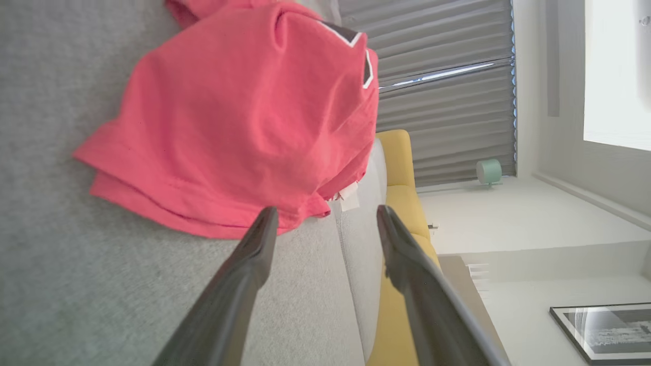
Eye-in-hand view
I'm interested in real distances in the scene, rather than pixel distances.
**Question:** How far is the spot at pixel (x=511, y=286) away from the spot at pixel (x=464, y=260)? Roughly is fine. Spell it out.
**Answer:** fifteen inches

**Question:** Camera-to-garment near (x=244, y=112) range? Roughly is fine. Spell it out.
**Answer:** five inches

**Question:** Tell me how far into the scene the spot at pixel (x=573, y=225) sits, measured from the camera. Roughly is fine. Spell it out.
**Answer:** seventy-six inches

